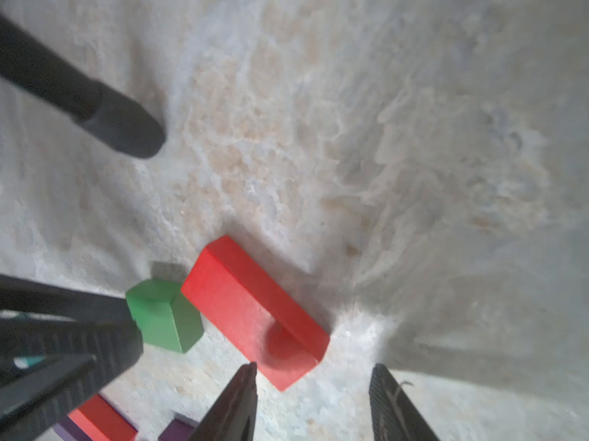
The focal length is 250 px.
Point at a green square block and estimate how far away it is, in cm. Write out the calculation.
Location: (168, 319)
Opposite edges: (149, 279), (184, 352)
Size in pixels = √((184 − 149)² + (352 − 279)²) = 81 px
Actual size ≈ 4.0 cm
Distance = focal length × actual size / size in pixels = 250 × 4.0 / 81 = 12.3 cm
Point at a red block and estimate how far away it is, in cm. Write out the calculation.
Location: (229, 288)
Opposite edges: (198, 257), (310, 369)
Size in pixels = √((310 − 198)² + (369 − 257)²) = 158 px
Actual size ≈ 6.0 cm
Distance = focal length × actual size / size in pixels = 250 × 6.0 / 158 = 9.5 cm
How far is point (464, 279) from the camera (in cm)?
8.2
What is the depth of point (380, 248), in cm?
8.9
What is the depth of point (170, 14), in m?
0.09
